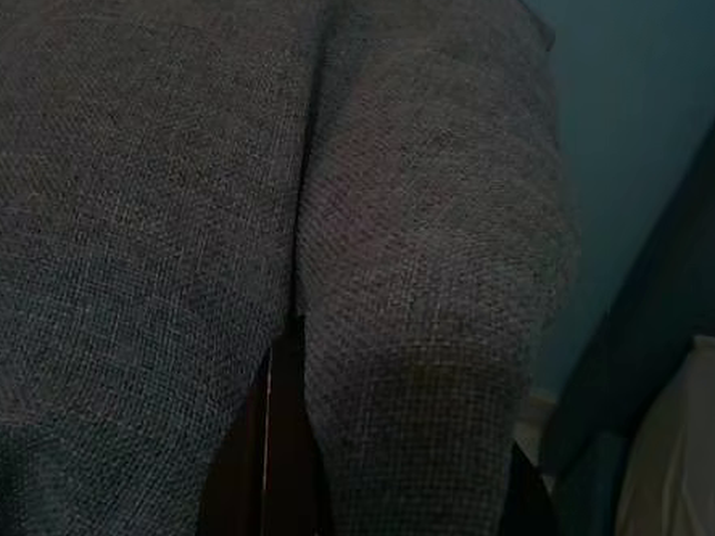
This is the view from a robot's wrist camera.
Question: is the spot at 359,308 closer than 20cm to the camera
Options: Yes | No
Answer: Yes

Question: Measure the straight-line distance from the spot at 403,295 to the spot at 274,57.
Options: 6.8cm | 1.6cm | 4.2cm | 2.5cm
Answer: 6.8cm

Question: For this image, determine the depth of the spot at 274,57.
Options: 12.5cm | 5.7cm
Answer: 12.5cm

Question: Is the spot at 113,437 at a shallower depth than the spot at 0,176?
Options: Yes | No
Answer: Yes

Question: Measure the straight-line distance from the spot at 113,437 to the spot at 0,176.
Options: 2.6cm | 9.8cm | 5.1cm | 1.4cm
Answer: 5.1cm

Question: How far does the camera sit from the spot at 419,79?
Options: 22.6cm | 11.8cm
Answer: 11.8cm

